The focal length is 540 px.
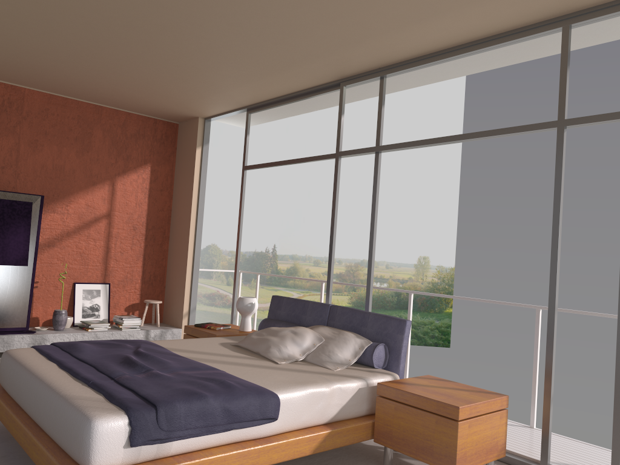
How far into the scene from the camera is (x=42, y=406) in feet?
9.53

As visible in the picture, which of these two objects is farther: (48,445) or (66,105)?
(66,105)

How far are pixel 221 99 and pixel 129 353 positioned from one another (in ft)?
11.9

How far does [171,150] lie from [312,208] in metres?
16.8

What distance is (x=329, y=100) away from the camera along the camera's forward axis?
20.2ft

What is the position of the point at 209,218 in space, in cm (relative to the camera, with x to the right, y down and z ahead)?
(-451, -61, 2417)

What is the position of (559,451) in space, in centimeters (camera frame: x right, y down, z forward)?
(182, 160, 390)

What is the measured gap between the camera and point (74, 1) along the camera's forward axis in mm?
4055

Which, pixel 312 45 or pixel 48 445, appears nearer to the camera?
pixel 48 445

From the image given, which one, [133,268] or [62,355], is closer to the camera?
[62,355]

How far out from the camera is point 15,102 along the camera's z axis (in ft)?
20.9

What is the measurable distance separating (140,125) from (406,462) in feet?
18.6

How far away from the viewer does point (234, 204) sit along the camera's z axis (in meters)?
24.2

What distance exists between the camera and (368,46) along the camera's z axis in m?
4.52

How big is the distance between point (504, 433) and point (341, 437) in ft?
3.40

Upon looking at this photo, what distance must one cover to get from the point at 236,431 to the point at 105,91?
4.92 metres

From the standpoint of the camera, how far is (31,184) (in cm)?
651

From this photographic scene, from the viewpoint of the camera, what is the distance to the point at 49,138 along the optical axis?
663 centimetres

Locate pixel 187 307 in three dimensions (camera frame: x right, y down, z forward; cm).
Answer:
(-166, 102, 727)

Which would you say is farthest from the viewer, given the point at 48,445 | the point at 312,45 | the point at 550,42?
the point at 312,45

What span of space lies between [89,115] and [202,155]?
151 cm

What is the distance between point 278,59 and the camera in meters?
4.97

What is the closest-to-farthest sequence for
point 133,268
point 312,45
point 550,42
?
point 550,42
point 312,45
point 133,268
